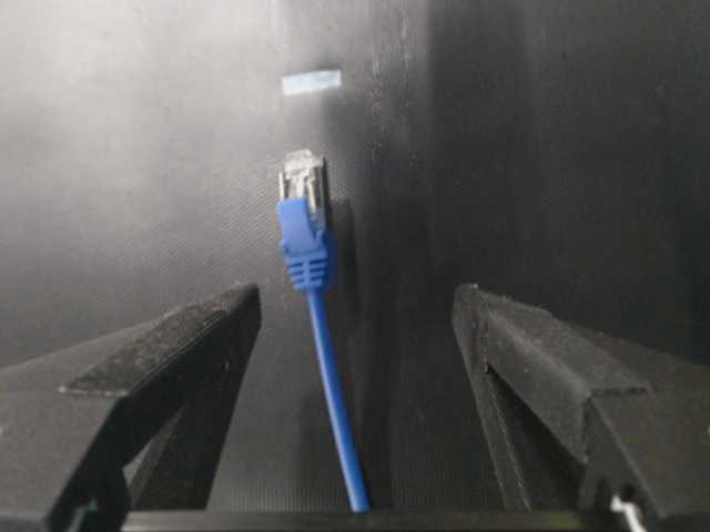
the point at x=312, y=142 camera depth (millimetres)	203
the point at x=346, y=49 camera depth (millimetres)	208
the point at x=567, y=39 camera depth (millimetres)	201
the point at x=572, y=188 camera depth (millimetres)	191
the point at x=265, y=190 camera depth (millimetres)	202
